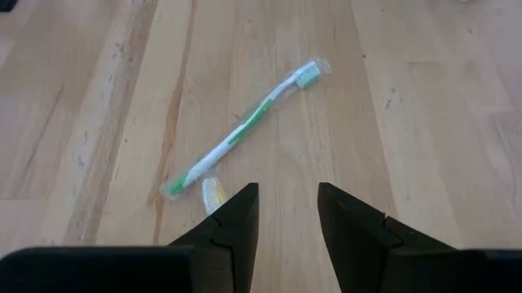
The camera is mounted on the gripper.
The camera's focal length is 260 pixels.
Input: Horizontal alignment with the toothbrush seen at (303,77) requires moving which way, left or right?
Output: Right
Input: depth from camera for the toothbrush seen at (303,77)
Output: 25.7 cm
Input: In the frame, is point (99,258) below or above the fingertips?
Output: Below
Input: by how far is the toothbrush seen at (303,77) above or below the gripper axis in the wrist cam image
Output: Up 3.0 cm
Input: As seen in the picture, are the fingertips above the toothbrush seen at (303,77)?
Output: No
